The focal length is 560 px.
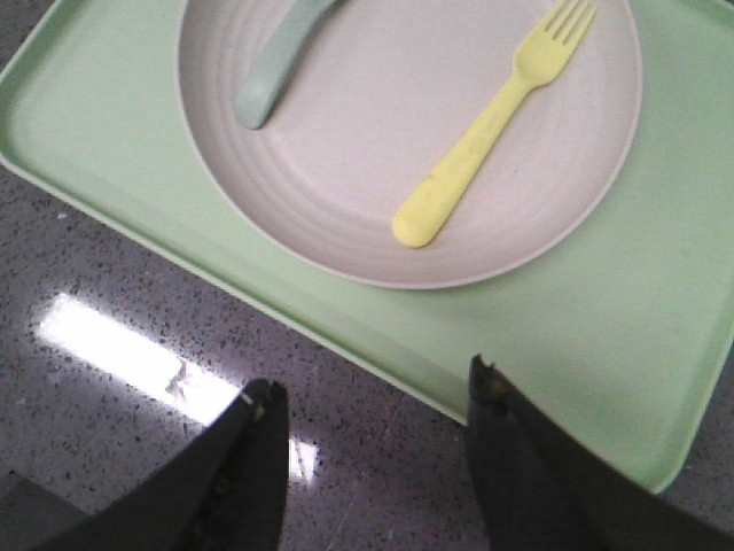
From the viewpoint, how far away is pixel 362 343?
10.85 inches

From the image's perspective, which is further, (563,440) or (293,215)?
(293,215)

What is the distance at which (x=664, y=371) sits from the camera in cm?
28.1

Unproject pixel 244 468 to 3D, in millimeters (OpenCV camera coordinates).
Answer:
(-17, 30, 83)

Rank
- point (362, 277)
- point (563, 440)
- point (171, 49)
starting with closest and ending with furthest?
point (563, 440), point (362, 277), point (171, 49)

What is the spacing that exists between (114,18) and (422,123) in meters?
0.170

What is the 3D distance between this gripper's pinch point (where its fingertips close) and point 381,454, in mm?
164

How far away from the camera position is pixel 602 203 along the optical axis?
29.4 centimetres

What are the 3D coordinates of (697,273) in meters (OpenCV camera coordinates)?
(0.170, 0.006, 0.290)

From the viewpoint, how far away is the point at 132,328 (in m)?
0.274

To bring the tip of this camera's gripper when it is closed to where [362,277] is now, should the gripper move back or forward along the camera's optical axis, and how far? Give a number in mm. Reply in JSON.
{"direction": "forward", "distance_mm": 138}

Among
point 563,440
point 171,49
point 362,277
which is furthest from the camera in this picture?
point 171,49

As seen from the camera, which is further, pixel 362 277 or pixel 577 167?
pixel 577 167

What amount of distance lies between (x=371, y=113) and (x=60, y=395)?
204 millimetres

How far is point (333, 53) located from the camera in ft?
0.980

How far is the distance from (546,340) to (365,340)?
0.295 feet

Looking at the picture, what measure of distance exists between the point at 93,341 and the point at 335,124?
15.9 cm

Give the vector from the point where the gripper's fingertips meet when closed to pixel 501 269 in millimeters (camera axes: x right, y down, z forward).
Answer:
(60, -29, 139)

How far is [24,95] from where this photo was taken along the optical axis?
28.6 cm

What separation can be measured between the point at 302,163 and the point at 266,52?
0.058 metres

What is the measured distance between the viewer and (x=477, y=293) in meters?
0.283

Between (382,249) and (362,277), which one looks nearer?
(362,277)

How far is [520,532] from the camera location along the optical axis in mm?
71

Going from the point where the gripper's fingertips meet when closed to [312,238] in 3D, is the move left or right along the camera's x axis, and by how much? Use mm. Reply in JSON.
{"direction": "left", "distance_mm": 27}

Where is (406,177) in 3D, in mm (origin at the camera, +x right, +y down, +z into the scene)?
(22, -43, 289)

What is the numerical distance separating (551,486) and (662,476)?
0.231 meters

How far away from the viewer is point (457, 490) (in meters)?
0.269
